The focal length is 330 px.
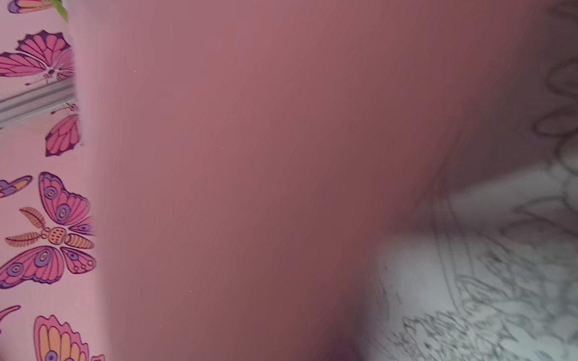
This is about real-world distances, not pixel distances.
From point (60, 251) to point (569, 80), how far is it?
0.825 meters

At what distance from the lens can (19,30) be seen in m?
0.593

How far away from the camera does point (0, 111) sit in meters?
0.712

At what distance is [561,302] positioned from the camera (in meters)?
0.076

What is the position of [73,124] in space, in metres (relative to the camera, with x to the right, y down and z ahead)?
(-0.472, -0.117, 0.764)

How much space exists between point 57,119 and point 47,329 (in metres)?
0.400

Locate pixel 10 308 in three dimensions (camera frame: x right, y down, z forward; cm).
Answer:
(-50.6, 21.7, 65.2)

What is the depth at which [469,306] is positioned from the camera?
3.79 inches

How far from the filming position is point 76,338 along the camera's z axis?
2.193 ft

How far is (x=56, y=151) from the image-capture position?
740mm

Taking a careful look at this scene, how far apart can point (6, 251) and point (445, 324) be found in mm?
815

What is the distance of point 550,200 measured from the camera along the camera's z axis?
63 millimetres

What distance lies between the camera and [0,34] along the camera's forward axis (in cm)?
58.2

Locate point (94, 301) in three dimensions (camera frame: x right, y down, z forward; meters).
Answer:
(-0.380, 0.222, 0.695)

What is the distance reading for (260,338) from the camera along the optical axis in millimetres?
84
